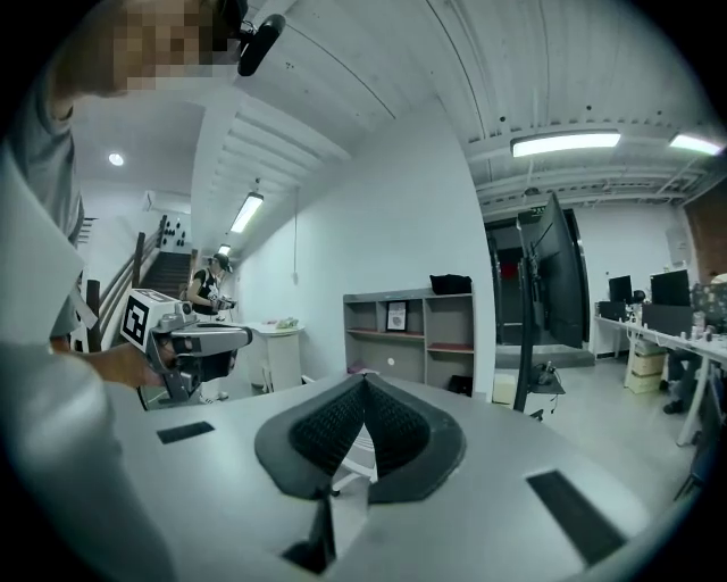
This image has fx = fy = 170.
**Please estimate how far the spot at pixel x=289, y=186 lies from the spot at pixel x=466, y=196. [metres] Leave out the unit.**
2.34

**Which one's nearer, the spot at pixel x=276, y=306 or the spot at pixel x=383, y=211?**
spot at pixel x=383, y=211

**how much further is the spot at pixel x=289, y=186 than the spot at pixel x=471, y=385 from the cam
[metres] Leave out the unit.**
1.42

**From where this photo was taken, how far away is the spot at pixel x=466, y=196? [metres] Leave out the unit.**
0.86

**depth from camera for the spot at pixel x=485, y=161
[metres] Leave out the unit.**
1.56

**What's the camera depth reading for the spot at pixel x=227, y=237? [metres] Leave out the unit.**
3.29

